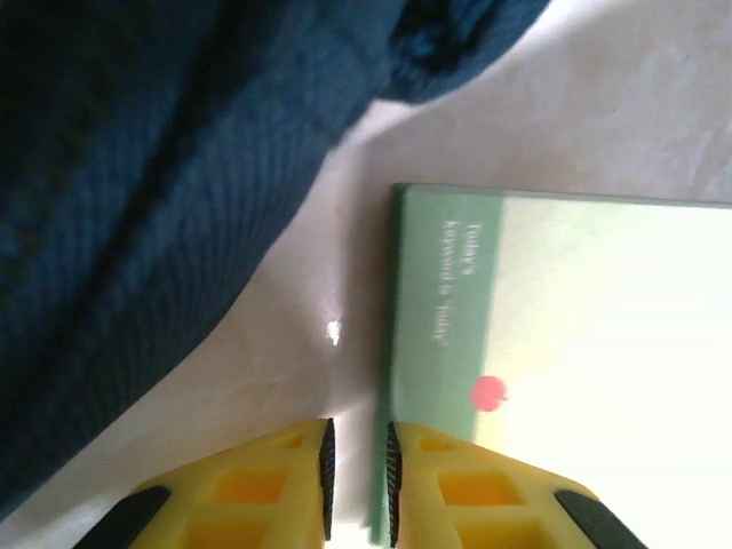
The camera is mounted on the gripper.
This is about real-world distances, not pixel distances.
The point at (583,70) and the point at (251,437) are 4.6in apart.
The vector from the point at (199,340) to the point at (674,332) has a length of 6.4in.
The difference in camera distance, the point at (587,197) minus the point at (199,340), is 1.5in.
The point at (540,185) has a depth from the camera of 4.5in.
